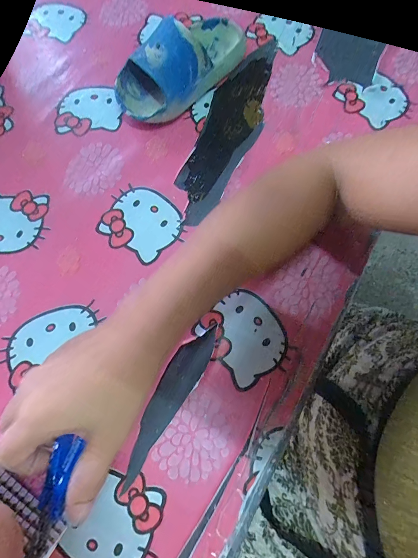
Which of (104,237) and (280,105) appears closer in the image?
(104,237)

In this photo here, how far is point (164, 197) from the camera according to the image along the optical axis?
32.6cm

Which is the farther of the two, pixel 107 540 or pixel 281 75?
pixel 281 75

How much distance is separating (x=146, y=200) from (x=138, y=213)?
0.69 inches

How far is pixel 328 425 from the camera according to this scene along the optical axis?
33.0cm

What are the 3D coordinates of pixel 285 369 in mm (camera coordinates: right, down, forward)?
(68, 80, 269)

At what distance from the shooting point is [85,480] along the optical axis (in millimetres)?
190

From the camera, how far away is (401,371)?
0.310 m

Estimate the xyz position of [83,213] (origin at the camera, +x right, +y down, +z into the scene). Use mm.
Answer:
(-131, -69, 322)

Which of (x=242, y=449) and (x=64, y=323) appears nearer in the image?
(x=242, y=449)

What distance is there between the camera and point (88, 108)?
0.366 m

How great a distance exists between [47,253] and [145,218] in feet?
0.346

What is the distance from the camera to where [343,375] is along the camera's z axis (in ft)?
1.162

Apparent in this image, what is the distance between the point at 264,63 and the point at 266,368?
1.187 feet

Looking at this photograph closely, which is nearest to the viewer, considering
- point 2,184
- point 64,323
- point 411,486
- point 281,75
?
point 411,486

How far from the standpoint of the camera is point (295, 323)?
0.281 metres

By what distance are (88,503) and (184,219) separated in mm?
242

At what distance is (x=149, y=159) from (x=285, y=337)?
0.238 m

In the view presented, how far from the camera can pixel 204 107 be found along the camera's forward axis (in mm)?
360

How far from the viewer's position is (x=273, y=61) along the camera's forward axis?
379 millimetres

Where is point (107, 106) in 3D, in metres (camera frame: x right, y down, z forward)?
(-0.121, -0.206, 0.366)

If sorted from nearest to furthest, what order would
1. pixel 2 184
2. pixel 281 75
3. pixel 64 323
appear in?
pixel 64 323 < pixel 2 184 < pixel 281 75

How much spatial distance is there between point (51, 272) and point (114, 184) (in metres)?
0.114
